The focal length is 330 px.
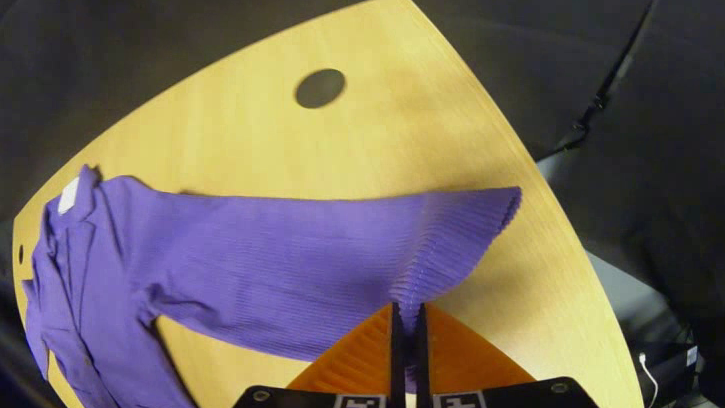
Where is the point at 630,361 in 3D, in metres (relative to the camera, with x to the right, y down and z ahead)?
(0.182, 0.137, 0.140)

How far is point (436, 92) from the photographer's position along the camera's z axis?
0.860ft

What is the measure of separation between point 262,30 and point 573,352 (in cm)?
47.0

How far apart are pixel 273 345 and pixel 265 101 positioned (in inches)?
10.02

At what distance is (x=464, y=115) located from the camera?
24.8cm

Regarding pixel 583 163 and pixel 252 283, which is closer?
pixel 252 283

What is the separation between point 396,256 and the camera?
0.219m

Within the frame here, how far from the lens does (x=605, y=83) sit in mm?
424

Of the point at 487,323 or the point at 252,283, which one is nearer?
the point at 487,323

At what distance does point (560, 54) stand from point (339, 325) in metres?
0.530

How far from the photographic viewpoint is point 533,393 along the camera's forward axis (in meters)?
0.064

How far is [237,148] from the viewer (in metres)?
0.290

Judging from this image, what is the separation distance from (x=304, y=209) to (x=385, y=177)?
0.226 ft

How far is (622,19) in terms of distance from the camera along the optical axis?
283 millimetres

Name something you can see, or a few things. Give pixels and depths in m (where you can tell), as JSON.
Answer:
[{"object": "garment", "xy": [87, 305]}, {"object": "wooden worktop", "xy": [396, 135], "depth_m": 0.256}]

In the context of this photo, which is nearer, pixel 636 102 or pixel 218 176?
pixel 218 176

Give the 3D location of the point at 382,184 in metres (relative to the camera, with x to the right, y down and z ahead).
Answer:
(0.015, -0.017, 0.244)

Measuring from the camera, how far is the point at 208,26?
0.286 meters
